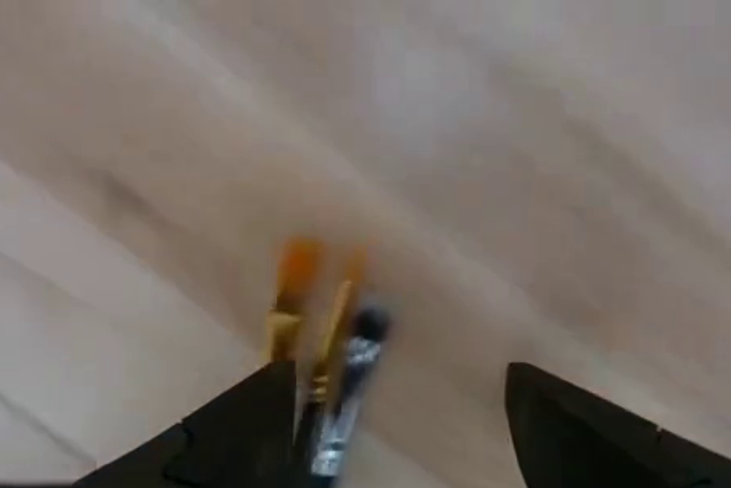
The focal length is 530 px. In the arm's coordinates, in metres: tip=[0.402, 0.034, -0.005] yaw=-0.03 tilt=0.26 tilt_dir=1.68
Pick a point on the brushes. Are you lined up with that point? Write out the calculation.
Brushes: at (329, 379)
Where the gripper would land: (402, 372)
Error right in the image ≈ -0.017 m
Error up in the image ≈ -0.002 m
Image right, in the arm's axes = (cos(yaw), sin(yaw)) = (cos(-0.03), sin(-0.03)) = (1.000, -0.030)
Image up, in the arm's axes = (-sin(yaw), cos(yaw)) = (0.030, 1.000)
Move = error right × image right + error up × image up = -0.017 × (1.000, -0.030) + (-0.002) × (0.030, 1.000) = (-0.017, -0.001) m
New position = tip + move = (0.402, 0.034) + (-0.017, -0.001) = (0.385, 0.033) m
Distance to move = √((-0.017)² + (-0.001)²) = 0.017 m
Lined up (within 0.02 m)? 0.017 < 0.02, so yes
